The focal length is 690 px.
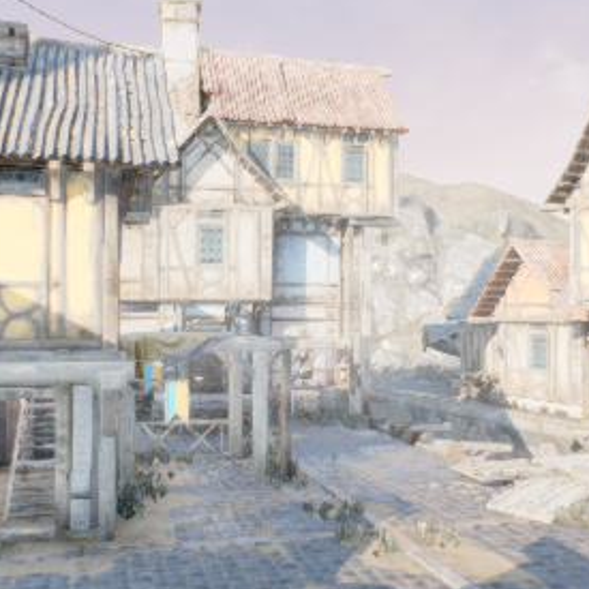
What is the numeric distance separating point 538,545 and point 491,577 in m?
1.73

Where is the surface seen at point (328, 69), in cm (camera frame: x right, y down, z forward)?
(122, -840, 2571)

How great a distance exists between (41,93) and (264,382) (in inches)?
277

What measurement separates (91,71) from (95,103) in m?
1.54

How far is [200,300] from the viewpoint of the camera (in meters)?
21.9

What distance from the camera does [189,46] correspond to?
24.1 meters

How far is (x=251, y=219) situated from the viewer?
22240mm

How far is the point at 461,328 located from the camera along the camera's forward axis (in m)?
33.6

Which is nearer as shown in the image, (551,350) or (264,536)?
(264,536)

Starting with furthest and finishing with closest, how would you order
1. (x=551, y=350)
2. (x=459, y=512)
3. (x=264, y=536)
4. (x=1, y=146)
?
(x=551, y=350) → (x=459, y=512) → (x=264, y=536) → (x=1, y=146)

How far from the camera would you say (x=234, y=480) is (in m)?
14.5

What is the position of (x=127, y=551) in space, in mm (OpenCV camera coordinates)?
(-2495, 3803, 10041)

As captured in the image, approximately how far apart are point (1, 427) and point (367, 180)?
46.9 feet

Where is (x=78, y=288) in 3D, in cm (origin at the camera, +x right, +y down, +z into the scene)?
(-345, -10, 1074)

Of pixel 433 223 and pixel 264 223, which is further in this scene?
pixel 433 223

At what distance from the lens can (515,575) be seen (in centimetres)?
939

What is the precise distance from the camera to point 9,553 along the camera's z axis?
9.89 metres

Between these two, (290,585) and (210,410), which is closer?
(290,585)

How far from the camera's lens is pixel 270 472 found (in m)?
15.2

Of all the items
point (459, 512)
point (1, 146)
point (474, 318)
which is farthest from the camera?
point (474, 318)

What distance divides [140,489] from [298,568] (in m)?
4.60

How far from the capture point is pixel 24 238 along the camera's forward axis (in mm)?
10541

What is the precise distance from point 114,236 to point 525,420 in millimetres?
17551
